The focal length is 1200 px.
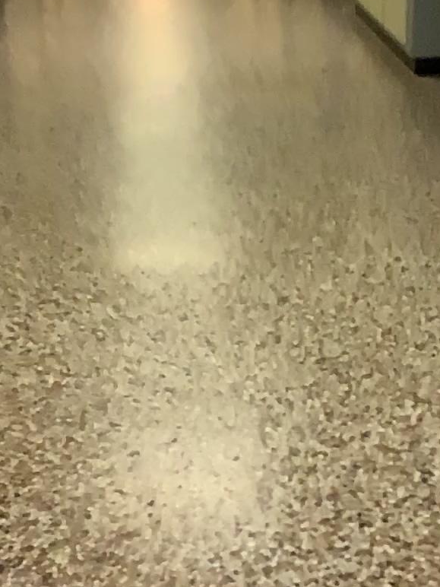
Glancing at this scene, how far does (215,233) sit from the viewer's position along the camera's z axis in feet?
14.0

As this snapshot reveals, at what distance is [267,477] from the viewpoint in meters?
2.80

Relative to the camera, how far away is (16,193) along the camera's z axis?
4711mm

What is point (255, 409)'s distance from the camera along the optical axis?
3.10 meters

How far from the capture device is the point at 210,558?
8.31ft

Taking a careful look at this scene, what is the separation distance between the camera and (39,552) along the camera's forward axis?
2570mm

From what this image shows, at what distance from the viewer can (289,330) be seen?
353 cm

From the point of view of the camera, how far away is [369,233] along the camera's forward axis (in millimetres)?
4244
